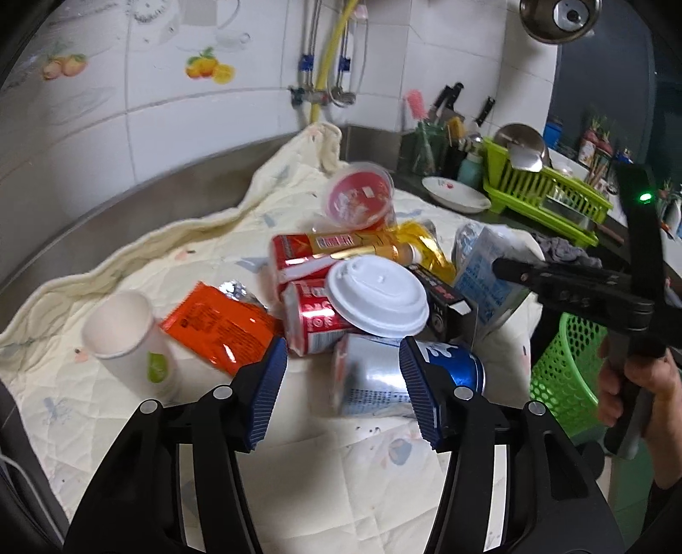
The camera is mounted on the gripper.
Which one is closer to the lens, the cream quilted cloth at (128, 264) or the white-lidded cup at (377, 298), in this image?
Answer: The white-lidded cup.
Depth of pixel (403, 162) minus depth of the orange packet at (218, 328), in centimeters?
Answer: 53 centimetres.
Tell me the distance from the camera to the blue-and-silver can at (375, 375). Measure in centimeters.
Answer: 16 centimetres.
What is the distance between the camera and pixel (405, 312), in centimeters?
Answer: 20 centimetres.
Estimate how far from the lens pixel (122, 276) is. Measure in centimeters.
Answer: 25 centimetres.
Give me the range from the camera to pixel (380, 448). Measure in centimeters.
Answer: 17 centimetres.
Along the optical axis, what's the offset from pixel (136, 321) to pixel (186, 345), in centimeters?
Answer: 3 centimetres.
What's the z-distance of pixel (408, 414) from the camera, in centimeters?
Answer: 17 centimetres.
